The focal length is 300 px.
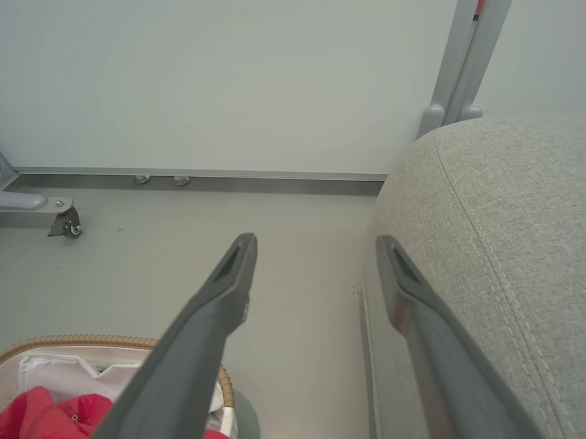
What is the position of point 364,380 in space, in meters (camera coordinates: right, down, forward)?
(0.102, 0.234, 0.428)

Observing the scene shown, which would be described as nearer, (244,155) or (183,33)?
(183,33)

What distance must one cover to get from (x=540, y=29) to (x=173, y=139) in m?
0.673

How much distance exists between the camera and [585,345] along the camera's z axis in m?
0.131

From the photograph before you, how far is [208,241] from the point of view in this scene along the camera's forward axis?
2.064 feet

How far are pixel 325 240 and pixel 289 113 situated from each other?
260 millimetres

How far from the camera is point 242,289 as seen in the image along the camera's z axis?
0.090 metres

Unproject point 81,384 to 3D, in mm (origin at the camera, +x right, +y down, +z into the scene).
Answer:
(-254, 198, 360)

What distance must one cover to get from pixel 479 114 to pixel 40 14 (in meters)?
0.764

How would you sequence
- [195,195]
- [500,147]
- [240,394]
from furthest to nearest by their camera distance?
1. [195,195]
2. [240,394]
3. [500,147]

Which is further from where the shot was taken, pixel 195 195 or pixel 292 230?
pixel 195 195

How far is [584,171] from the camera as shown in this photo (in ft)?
0.647

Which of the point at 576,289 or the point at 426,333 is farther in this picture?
the point at 576,289

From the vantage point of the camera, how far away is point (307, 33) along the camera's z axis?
18.40 inches

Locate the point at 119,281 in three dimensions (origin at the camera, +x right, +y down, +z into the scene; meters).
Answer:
(-0.323, 0.117, 0.569)

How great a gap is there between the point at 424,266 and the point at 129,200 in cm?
71.9

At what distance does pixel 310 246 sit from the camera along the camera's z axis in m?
0.610

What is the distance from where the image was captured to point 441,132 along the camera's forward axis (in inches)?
11.70

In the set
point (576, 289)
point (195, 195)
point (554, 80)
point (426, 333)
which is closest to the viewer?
point (426, 333)

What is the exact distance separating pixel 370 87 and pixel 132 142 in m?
0.496

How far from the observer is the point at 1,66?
0.541 meters

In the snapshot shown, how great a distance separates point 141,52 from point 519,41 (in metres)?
0.618

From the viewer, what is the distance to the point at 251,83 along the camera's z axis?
53.1cm
